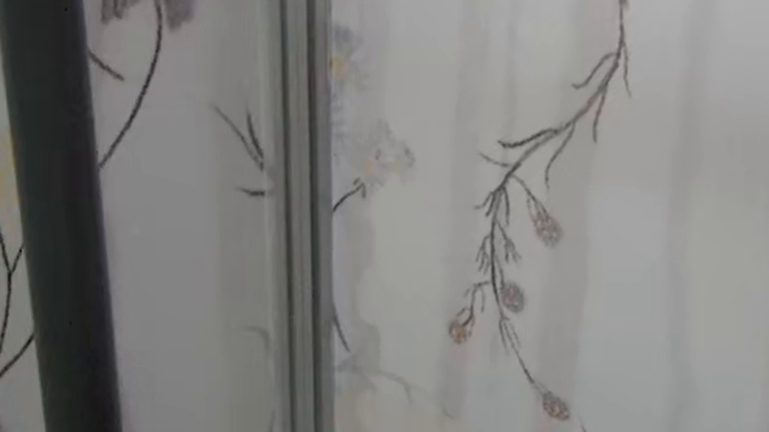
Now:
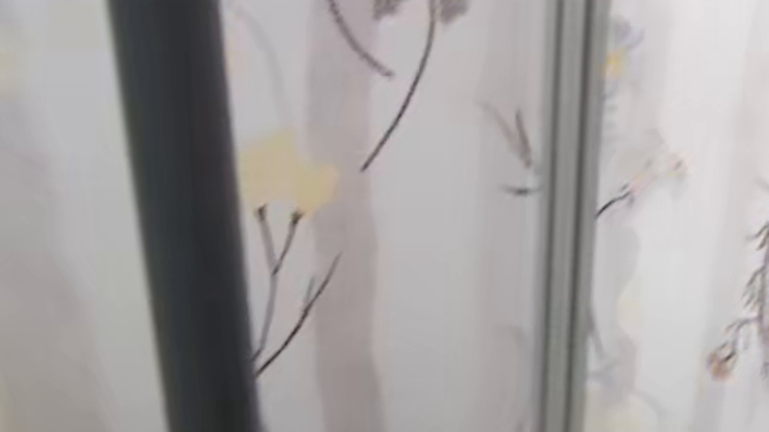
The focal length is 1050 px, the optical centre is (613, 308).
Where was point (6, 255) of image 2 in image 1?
out of view
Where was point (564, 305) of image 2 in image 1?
[308, 301]
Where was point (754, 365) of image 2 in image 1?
[491, 324]
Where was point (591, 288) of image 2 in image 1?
[332, 282]
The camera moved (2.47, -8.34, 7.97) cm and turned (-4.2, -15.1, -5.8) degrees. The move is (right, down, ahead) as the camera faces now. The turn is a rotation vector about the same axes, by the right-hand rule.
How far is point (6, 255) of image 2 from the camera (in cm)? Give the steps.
In image 1: out of view, so can't triangulate
Depth by eye ≈ 58.3 cm
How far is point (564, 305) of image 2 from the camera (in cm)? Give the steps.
In image 1: (308, 301)
Lens distortion: small
Corrected for the turn = (308, 301) rotated by (4.2, 15.1, 5.8) degrees = (598, 209)
Shift in y = 209 − 305 = -96 px
Pixels from centre = 209 − 308 = -99 px
Depth = (focal length × move down − pixels from centre × move ahead) ÷ shift = (1050 × (-8.34) − (-99) × 7.97) ÷ (-96) = (-8757 − (-789.03)) ÷ (-96) = -7967.97 ÷ (-96) = 83.0 cm
